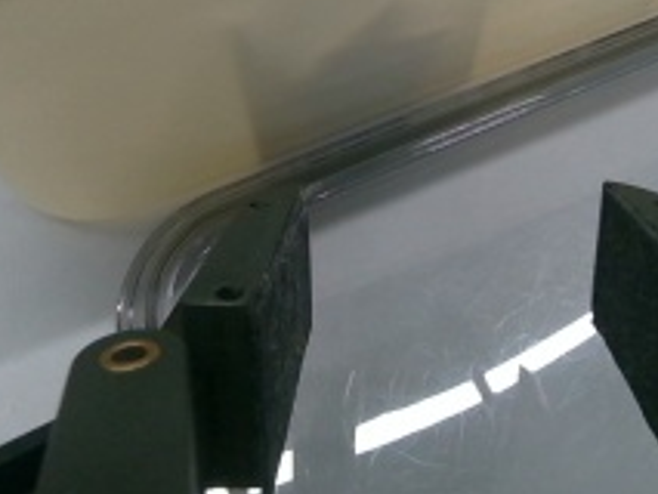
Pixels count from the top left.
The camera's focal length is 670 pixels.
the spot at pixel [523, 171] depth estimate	16.3 centimeters
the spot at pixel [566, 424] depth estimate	13.5 centimeters
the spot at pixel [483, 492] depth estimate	13.1 centimeters
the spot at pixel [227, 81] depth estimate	13.0 centimeters
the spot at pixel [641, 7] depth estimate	17.0 centimeters
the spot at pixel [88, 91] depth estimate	11.9 centimeters
